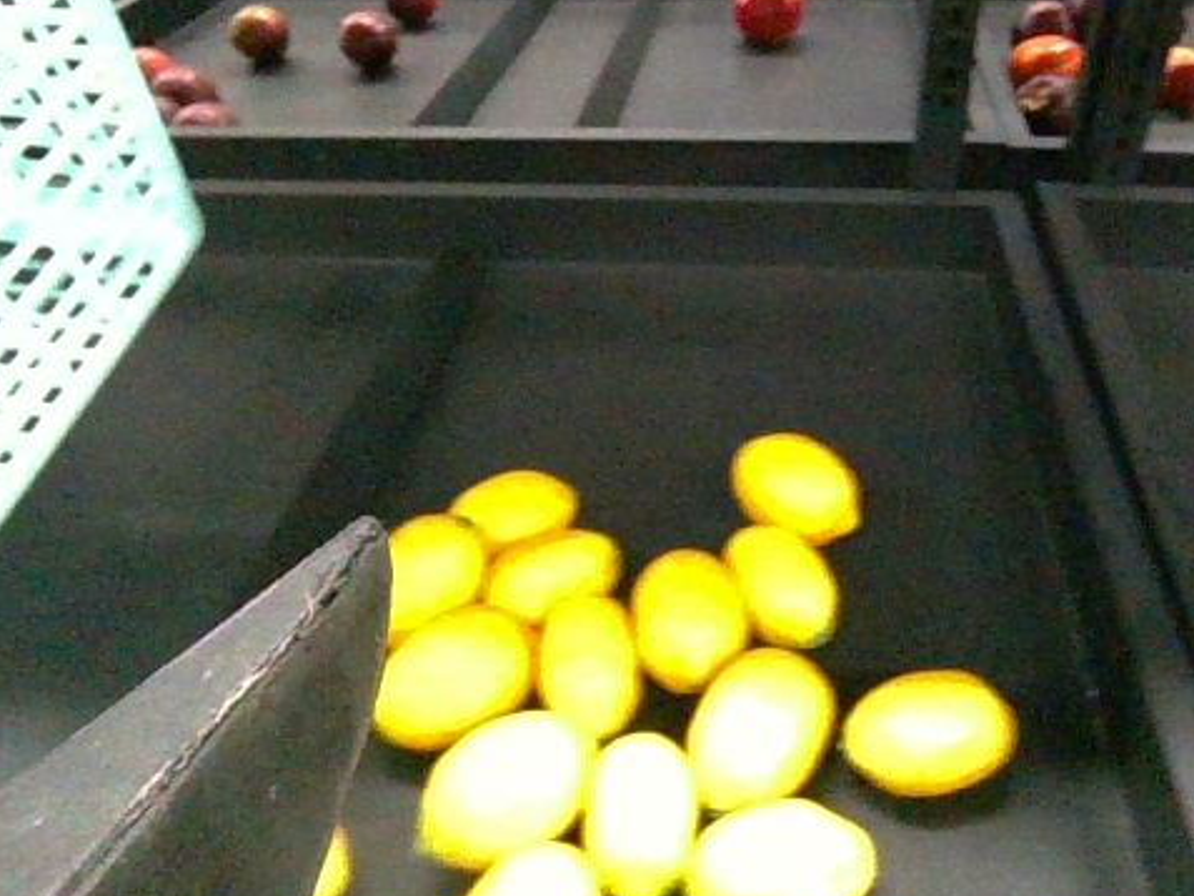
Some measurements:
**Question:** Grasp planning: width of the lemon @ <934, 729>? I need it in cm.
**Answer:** ~6 centimeters

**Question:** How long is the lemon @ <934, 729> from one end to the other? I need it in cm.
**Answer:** ~9 centimeters

